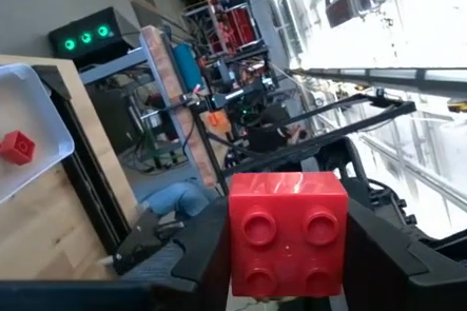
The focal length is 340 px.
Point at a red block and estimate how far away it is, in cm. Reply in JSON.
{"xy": [288, 206], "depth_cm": 9.2}
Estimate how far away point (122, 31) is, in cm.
233.5
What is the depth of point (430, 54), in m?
3.312
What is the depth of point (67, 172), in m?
0.548
